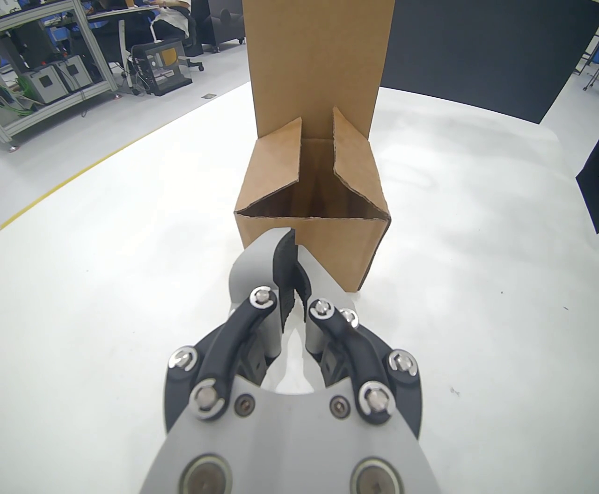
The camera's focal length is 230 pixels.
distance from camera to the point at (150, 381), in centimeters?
That's 14.3 cm.

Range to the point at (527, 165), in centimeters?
27.7 cm or so.

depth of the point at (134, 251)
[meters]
Estimated at 0.212 m.

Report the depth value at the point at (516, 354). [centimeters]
14.3 cm, roughly.

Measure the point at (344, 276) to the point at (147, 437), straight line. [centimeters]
Looks like 15.7 cm.

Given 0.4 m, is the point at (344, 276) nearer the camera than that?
yes

